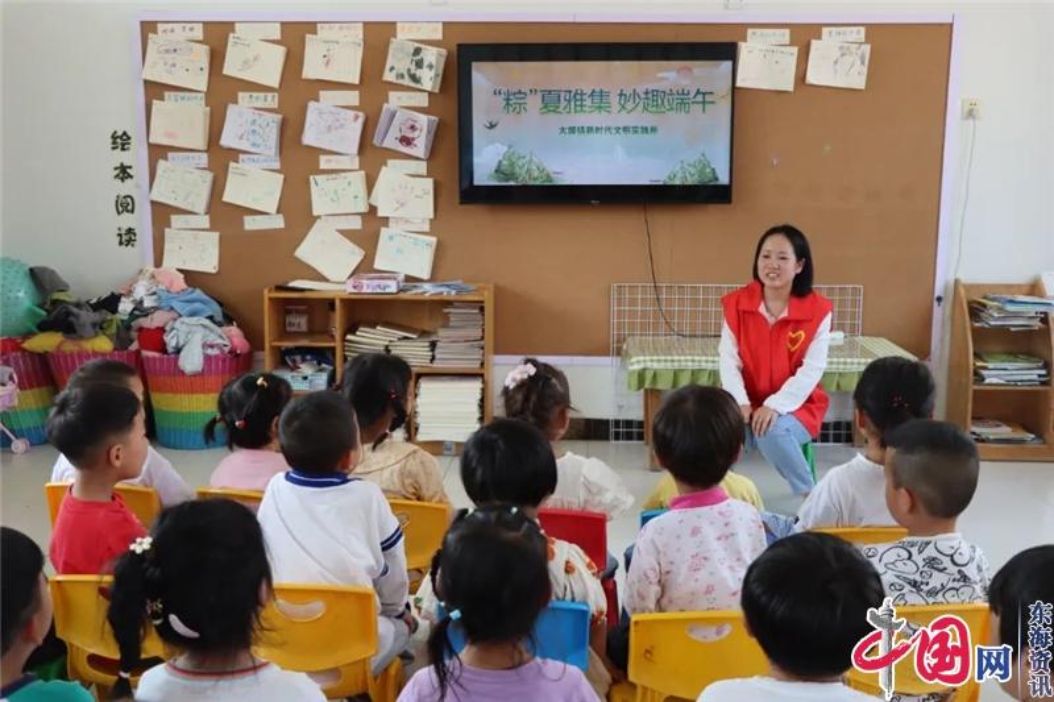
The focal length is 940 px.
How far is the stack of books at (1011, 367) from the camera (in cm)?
427.3
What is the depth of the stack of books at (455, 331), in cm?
450.4
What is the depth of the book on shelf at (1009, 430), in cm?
435.5
